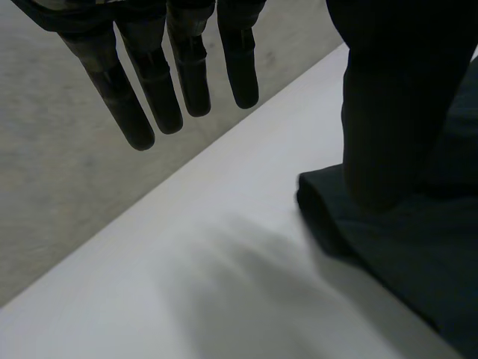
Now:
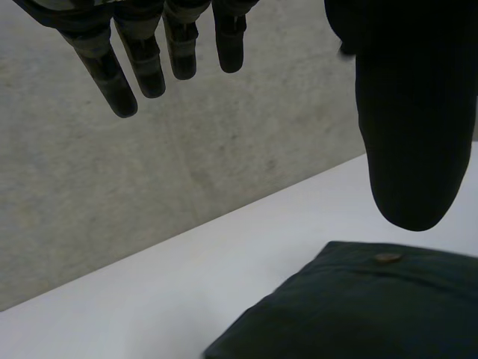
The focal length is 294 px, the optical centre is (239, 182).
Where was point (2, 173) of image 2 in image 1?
out of view
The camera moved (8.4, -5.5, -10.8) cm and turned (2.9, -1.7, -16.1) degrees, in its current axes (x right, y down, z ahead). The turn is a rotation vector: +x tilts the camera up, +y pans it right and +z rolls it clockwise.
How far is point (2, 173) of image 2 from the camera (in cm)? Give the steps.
Match in image 1: out of view, so can't triangulate
Depth ≈ 52.8 cm
